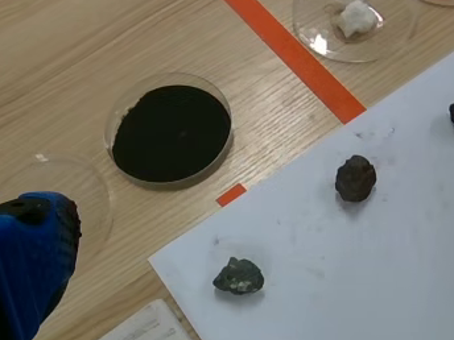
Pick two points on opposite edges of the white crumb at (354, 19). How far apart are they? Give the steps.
True size ~ 2.6 cm
Edges: (342, 30), (370, 8)
Size in the image = sqrt((370 - 342)**2 + (30 - 8)**2) = 36 px
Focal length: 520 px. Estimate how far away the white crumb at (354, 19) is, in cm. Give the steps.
Depth = focal length * true size / size in the image = 520 * 2.6 / 36 = 37.6 cm
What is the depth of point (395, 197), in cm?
33.1
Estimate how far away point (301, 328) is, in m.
0.303
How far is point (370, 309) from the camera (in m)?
0.304
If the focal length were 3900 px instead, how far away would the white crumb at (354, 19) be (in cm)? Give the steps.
Depth = focal length * true size / size in the image = 3900 * 2.6 / 36 = 281.7 cm
